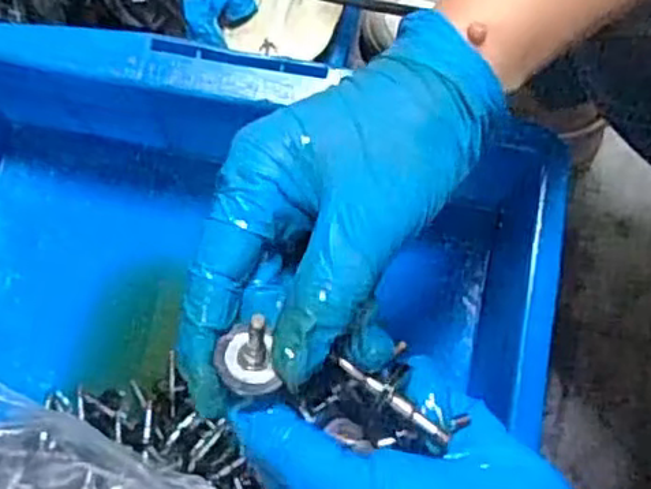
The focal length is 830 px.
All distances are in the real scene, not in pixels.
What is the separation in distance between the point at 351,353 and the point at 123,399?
0.898ft

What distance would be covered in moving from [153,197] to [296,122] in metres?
0.29

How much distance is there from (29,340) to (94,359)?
4.2 centimetres

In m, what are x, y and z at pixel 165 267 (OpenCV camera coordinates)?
(-0.104, 0.015, 0.542)

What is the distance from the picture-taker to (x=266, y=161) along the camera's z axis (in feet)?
0.84

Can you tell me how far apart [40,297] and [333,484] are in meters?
0.33

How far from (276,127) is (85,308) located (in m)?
0.32

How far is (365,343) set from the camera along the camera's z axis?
279mm

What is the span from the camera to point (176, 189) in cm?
54.1

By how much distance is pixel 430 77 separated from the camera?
0.26 m

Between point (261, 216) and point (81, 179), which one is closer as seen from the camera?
point (261, 216)

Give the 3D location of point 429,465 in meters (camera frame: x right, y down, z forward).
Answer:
(0.034, 0.072, 0.270)

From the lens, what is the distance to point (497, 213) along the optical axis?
469mm

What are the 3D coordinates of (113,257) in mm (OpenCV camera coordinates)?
(-138, 8, 539)

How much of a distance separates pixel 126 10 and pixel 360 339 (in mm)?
368

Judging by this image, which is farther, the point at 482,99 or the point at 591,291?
the point at 591,291

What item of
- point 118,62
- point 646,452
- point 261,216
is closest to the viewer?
point 261,216

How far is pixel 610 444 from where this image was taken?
72.2 centimetres

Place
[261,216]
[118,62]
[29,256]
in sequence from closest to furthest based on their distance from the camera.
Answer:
1. [261,216]
2. [118,62]
3. [29,256]

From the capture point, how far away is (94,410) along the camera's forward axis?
0.51m

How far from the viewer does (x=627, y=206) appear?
763 mm

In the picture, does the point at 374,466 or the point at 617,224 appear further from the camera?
the point at 617,224

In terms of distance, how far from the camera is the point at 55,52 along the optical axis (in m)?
0.44
